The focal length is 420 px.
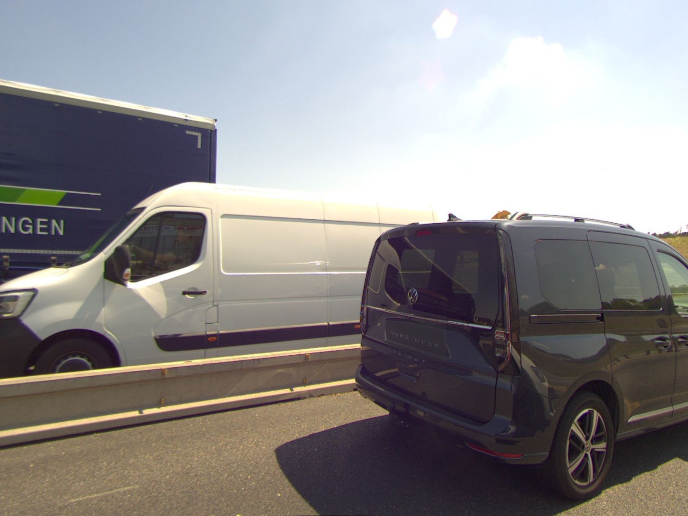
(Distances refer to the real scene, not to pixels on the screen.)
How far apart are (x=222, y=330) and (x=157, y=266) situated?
1024 mm

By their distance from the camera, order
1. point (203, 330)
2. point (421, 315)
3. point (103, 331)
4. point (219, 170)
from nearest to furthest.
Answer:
point (421, 315), point (103, 331), point (203, 330), point (219, 170)

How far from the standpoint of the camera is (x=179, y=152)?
7.56 meters

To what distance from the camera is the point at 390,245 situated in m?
2.13

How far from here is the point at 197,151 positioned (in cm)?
769

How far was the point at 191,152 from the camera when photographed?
25.1ft

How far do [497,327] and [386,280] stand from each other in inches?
32.1

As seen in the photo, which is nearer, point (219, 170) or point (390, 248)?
point (390, 248)

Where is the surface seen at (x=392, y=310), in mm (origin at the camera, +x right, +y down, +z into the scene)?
(229, 239, 2012)

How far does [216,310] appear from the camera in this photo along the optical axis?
16.2 ft

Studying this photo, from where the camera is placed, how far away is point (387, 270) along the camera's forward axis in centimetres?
204

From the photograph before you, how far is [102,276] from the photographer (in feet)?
16.1

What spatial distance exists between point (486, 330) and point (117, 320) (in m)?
3.83

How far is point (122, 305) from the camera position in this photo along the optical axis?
4.43 m

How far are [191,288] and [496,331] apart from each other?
3.48 m

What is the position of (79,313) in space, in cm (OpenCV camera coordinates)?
(-306, 62, 482)

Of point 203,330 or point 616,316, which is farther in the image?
point 203,330

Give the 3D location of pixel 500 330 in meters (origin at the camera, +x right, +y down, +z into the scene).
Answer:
(0.90, 0.40, 2.47)

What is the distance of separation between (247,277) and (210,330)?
74 cm

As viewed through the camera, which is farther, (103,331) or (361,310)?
(103,331)

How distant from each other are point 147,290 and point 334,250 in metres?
3.29

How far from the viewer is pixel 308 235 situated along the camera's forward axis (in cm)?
570

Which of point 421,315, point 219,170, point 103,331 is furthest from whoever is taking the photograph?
point 219,170
